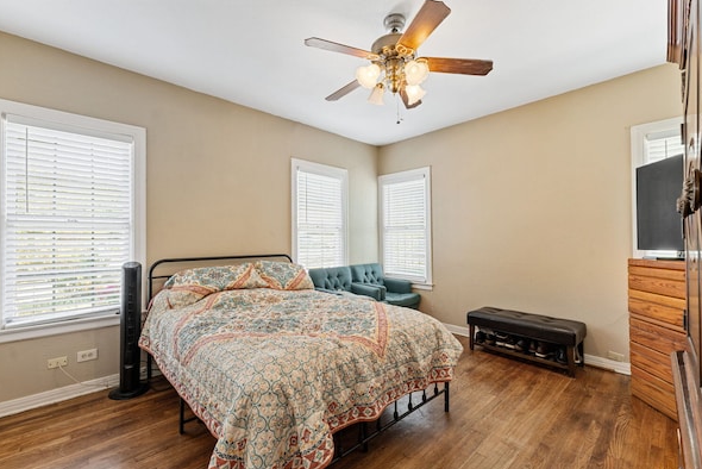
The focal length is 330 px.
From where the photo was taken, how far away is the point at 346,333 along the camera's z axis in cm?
215

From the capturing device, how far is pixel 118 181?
3.05 meters

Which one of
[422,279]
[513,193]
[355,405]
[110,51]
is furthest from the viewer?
[422,279]

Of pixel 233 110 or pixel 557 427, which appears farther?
pixel 233 110

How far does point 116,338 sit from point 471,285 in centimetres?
409

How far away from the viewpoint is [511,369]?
3.39 meters

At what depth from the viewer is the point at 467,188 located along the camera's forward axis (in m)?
4.50

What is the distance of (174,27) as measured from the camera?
2.49 metres

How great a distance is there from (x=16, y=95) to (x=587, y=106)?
522 centimetres

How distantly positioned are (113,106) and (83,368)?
2.38 meters

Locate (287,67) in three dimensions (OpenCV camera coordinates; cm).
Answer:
(-60, -156, 306)

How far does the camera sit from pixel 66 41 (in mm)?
2649

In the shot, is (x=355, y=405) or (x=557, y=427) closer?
(x=355, y=405)

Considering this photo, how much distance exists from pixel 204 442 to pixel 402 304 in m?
2.99

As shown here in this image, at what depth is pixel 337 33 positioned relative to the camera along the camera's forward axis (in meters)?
2.55

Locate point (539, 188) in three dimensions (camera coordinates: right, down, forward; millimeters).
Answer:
(2189, -532, 3834)

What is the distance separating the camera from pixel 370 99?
2549mm

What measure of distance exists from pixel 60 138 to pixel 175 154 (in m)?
0.91

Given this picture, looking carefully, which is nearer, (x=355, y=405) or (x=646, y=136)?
(x=355, y=405)

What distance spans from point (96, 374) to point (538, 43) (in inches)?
188

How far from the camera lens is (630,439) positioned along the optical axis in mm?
2200

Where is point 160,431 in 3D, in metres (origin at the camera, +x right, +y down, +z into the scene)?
(-1.37, 1.41, 2.33)

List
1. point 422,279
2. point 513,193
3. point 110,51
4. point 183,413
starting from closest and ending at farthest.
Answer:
point 183,413, point 110,51, point 513,193, point 422,279
